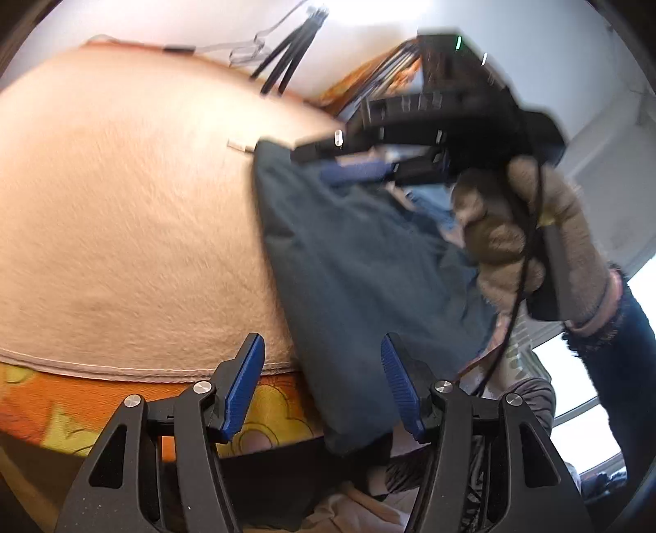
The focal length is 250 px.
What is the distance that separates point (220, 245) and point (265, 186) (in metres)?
0.071

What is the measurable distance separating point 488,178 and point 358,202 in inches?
6.79

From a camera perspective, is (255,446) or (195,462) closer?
(195,462)

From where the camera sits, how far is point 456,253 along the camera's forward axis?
391 mm

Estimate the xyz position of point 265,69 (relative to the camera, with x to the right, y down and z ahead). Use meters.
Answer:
(-0.114, -0.398, 0.366)

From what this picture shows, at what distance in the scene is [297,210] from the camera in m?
0.207

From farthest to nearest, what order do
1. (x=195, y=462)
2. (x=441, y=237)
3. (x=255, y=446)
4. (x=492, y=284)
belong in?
(x=441, y=237), (x=492, y=284), (x=255, y=446), (x=195, y=462)

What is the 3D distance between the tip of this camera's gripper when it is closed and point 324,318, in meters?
0.024

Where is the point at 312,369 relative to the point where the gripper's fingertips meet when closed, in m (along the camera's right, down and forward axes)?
(-0.006, 0.019, 0.003)

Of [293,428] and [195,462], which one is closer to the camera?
[195,462]

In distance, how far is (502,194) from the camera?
0.396 ft

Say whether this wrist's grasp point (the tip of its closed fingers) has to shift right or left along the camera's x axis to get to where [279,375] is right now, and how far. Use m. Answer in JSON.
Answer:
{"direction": "left", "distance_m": 0.025}

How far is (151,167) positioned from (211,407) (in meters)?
0.173

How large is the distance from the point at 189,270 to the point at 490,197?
187mm

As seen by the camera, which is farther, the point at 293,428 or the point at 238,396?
the point at 293,428

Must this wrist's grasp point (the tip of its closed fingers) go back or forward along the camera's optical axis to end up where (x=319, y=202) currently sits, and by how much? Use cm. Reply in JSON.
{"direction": "forward", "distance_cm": 10.6}

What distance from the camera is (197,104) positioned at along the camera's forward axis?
227mm

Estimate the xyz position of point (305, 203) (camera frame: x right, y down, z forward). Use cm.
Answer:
(-1.6, -6.2, 22.1)

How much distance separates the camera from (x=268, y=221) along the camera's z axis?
183 millimetres

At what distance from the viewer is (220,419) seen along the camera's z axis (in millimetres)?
64

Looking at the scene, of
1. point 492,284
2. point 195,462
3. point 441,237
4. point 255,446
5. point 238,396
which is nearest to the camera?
point 195,462

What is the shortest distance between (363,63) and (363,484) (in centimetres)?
93.1

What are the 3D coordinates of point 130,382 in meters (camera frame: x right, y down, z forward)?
(-0.089, 0.051, 0.082)

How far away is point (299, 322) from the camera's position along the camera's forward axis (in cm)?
14.5

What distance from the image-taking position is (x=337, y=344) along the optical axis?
0.484ft

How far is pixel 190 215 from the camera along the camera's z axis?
150 mm

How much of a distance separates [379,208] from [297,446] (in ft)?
0.910
